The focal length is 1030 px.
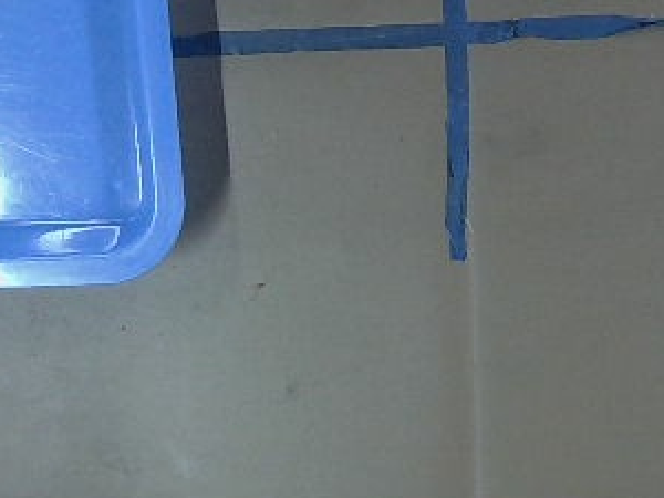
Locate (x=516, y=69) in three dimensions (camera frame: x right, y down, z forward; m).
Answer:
(0.082, -0.080, 0.455)

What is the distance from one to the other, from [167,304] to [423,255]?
4.77 inches

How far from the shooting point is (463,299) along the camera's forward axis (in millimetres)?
475

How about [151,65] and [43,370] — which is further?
[43,370]

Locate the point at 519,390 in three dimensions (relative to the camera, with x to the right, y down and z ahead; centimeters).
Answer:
(8.8, 6.7, 48.1)

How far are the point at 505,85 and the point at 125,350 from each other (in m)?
0.215

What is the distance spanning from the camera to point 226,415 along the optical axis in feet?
1.625

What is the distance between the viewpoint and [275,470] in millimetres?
498

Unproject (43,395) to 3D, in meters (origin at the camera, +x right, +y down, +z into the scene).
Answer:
(-0.135, 0.069, 0.502)

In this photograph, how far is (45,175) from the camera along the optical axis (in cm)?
48.1

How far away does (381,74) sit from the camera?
0.460 m

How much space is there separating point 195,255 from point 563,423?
19.0cm

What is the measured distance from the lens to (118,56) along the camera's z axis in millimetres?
469

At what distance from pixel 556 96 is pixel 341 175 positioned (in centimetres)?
10.3

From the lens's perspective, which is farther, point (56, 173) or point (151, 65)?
point (56, 173)

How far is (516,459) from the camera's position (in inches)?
19.16

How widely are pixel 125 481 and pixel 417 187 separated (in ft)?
0.658

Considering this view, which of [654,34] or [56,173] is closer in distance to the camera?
[654,34]

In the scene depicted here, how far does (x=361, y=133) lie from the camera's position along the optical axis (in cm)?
46.6

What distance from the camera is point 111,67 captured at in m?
0.471

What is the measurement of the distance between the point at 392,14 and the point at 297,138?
6.9cm
